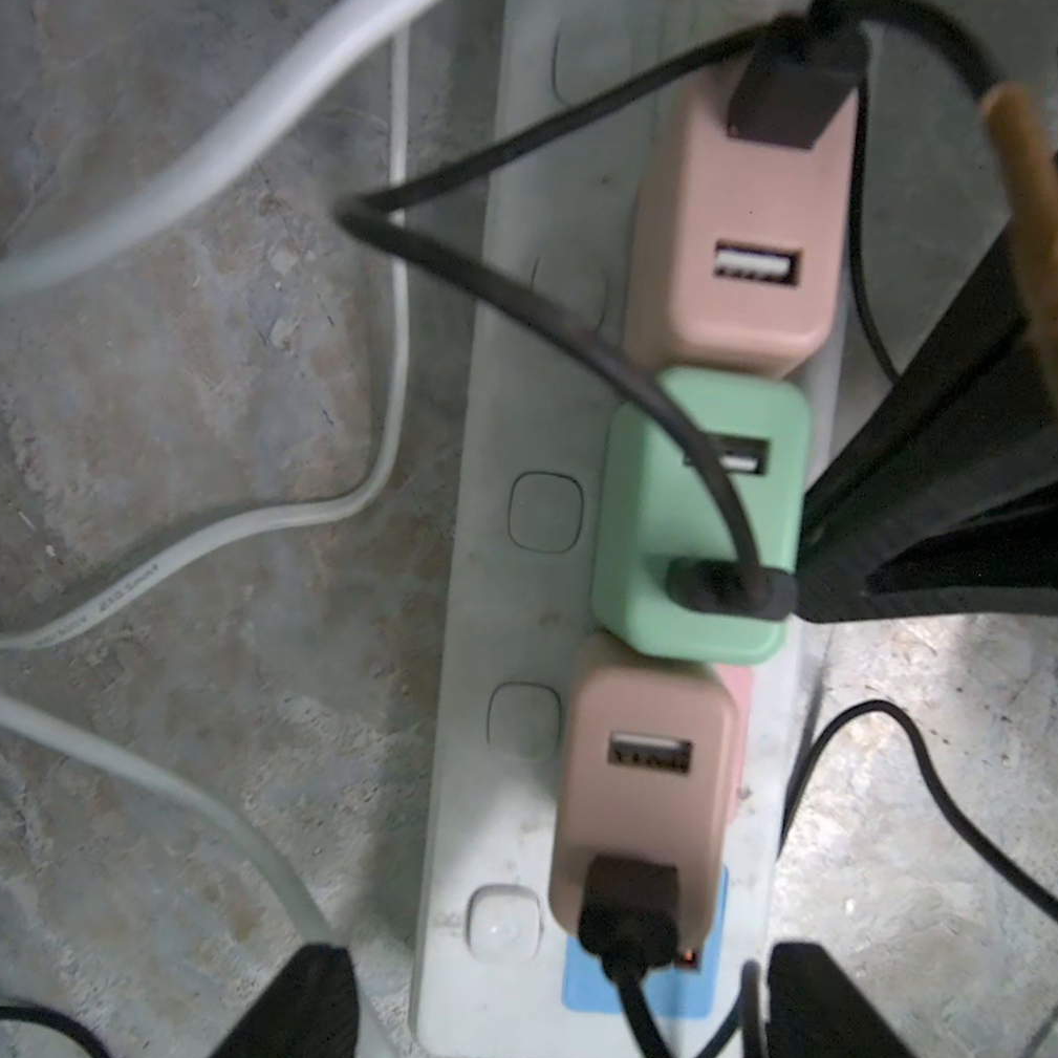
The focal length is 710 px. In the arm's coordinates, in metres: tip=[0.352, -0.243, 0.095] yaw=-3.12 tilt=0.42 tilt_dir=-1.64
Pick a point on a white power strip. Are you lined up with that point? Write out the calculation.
White power strip: pixel (511, 997)
Going straight down, the gripper lands at: (556, 912)
Gap right in the image ~ -0.008 m
Gap up in the image ~ -0.038 m
Image right, in the arm's axes = (cos(yaw), sin(yaw)) = (cos(-3.12), sin(-3.12)) = (-1.000, -0.022)
Image up, in the arm's axes = (-sin(yaw), cos(yaw)) = (0.022, -1.000)
Move = gap right * image right + gap up * image up = -0.008 * (-1.000, -0.022) + (-0.038) * (0.022, -1.000) = (0.007, 0.038) m
Goal = tip + move = (0.352, -0.243) + (0.007, 0.038) = (0.359, -0.205) m
Length of the move = sqrt(0.007**2 + 0.038**2) = 0.039 m
Lined up (within 0.02 m)? 0.039 >= 0.02, so no
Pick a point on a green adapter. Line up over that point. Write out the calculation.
Green adapter: pixel (657, 517)
Going straight down, the gripper lands at: (556, 912)
Gap right in the image ~ 0.015 m
Gap up in the image ~ 0.058 m
Image right, in the arm's axes = (cos(yaw), sin(yaw)) = (cos(-3.12), sin(-3.12)) = (-1.000, -0.022)
Image up, in the arm's axes = (-sin(yaw), cos(yaw)) = (0.022, -1.000)
Move = gap right * image right + gap up * image up = 0.015 * (-1.000, -0.022) + 0.058 * (0.022, -1.000) = (-0.014, -0.058) m
Goal = tip + move = (0.352, -0.243) + (-0.014, -0.058) = (0.338, -0.301) m
Length of the move = sqrt((-0.014)**2 + (-0.058)**2) = 0.060 m
Lined up before the move (within 0.02 m)? 0.060 >= 0.02, so no
